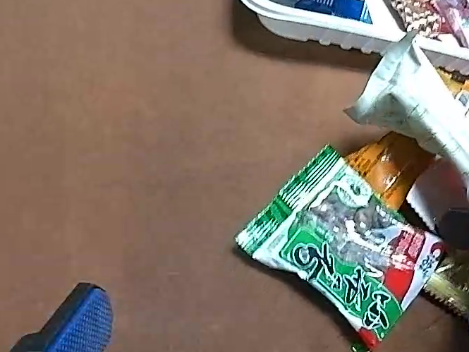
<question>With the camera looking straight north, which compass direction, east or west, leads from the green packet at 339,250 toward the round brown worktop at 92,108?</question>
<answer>West.</answer>
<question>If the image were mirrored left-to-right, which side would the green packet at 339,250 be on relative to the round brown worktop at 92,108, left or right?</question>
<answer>Left.</answer>
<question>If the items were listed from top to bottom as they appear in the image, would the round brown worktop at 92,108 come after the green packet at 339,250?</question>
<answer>No.</answer>
